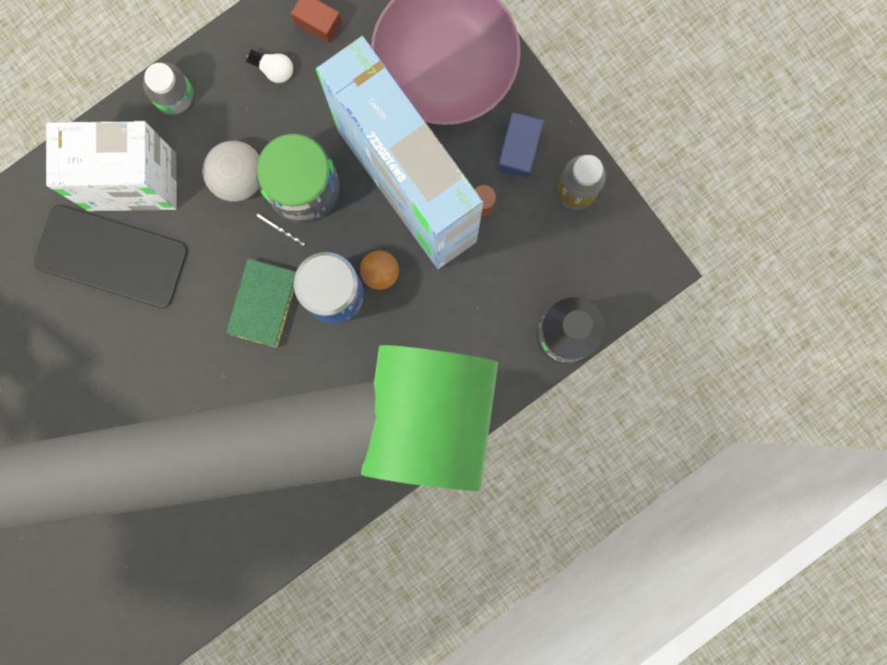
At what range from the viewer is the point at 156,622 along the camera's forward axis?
156.7cm

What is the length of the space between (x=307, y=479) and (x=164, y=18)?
4.727 ft

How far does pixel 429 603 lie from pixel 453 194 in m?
1.014

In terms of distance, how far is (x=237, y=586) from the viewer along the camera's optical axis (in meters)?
1.570

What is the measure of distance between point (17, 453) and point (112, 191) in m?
0.497

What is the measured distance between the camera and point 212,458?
966mm

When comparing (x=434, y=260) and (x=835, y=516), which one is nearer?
(x=835, y=516)

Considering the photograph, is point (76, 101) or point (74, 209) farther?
point (76, 101)

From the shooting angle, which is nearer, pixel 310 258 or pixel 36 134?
pixel 310 258

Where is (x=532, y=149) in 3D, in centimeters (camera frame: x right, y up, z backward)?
(9.8, 20.3, -156.4)

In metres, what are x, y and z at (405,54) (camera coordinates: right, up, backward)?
(-0.043, 0.316, -1.605)

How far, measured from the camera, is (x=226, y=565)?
61.85 inches

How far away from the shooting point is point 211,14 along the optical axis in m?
2.227

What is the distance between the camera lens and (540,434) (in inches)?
85.93

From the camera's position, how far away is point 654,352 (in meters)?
2.191

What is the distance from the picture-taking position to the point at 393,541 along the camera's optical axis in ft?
7.126

